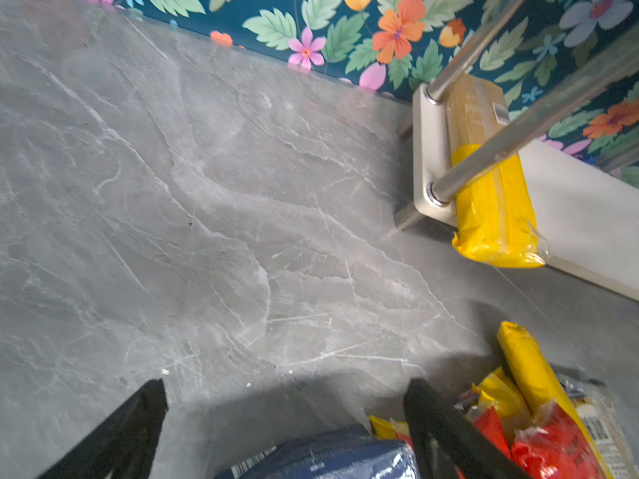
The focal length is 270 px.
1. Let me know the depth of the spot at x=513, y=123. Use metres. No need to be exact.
It's roughly 0.24 metres from the lens.
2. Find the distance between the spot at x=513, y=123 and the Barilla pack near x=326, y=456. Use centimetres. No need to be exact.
~28 centimetres
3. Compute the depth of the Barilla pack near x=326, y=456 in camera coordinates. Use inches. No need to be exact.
About 7 inches.
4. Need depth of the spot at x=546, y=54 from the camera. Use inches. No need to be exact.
That's 18 inches.
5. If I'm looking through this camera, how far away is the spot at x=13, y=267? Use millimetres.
Depth: 191 millimetres.
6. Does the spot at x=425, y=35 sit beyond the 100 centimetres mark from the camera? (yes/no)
no
